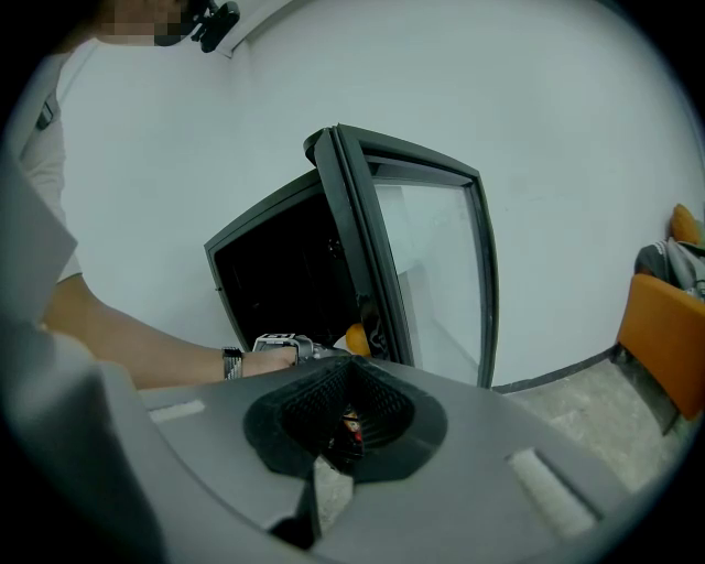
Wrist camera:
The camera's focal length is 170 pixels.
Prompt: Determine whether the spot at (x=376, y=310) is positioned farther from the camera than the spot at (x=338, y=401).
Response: Yes.

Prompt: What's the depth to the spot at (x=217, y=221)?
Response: The distance from the camera to the spot at (x=217, y=221) is 59.0 centimetres.

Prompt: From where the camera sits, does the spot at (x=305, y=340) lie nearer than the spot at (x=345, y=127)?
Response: No.

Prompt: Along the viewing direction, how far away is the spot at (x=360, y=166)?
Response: From where the picture was taken, the spot at (x=360, y=166) is about 11.5 centimetres away.

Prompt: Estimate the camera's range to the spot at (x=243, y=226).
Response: The spot at (x=243, y=226) appears at a camera distance of 23.9 centimetres.

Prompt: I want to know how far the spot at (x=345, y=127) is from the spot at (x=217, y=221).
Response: A straight line from the spot at (x=345, y=127) to the spot at (x=217, y=221) would be 77.3 centimetres long.

